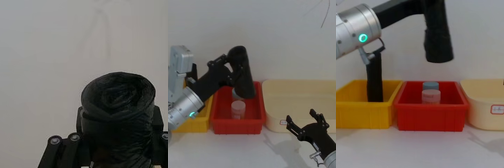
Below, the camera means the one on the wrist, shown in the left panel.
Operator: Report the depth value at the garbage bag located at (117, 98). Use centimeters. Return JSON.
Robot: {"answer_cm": 15.9}
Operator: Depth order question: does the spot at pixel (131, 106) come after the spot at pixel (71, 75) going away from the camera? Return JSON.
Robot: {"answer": false}
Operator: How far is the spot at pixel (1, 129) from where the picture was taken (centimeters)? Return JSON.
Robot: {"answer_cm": 40.1}
